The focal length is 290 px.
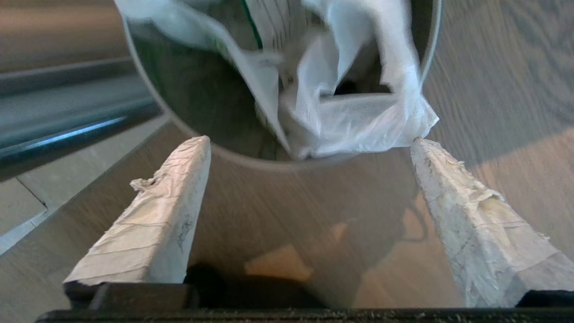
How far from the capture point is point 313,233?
0.641m

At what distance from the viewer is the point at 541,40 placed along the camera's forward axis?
1.394 ft

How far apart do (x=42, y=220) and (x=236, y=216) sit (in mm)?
556

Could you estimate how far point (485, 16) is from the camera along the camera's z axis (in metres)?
0.422

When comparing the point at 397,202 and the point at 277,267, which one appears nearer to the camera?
the point at 397,202

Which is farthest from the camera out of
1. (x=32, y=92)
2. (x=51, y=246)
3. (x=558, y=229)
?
(x=51, y=246)

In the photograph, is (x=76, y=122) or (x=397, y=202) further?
(x=397, y=202)

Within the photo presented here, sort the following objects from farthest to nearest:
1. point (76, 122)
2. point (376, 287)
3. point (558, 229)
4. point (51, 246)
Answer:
point (51, 246), point (376, 287), point (558, 229), point (76, 122)

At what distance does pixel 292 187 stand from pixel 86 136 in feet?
1.176

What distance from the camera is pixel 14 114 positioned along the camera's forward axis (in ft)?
0.968

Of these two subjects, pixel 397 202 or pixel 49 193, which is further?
pixel 49 193

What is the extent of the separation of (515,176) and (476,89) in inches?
7.21

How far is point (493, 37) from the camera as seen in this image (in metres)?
0.431

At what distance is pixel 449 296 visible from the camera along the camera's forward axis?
25.45 inches

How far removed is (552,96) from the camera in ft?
1.492

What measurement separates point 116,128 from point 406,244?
0.588 m

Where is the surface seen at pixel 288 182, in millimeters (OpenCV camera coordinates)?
(0, 39, 592)

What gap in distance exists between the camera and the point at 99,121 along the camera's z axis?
1.327 feet

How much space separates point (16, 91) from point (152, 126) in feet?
0.975

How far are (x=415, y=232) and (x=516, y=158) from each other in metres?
0.223

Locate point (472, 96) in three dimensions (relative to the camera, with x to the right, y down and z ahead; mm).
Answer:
(300, -109, 468)

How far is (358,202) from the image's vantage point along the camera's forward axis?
1.928 ft

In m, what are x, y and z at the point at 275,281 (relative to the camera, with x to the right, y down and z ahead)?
(-0.031, 0.290, 0.718)
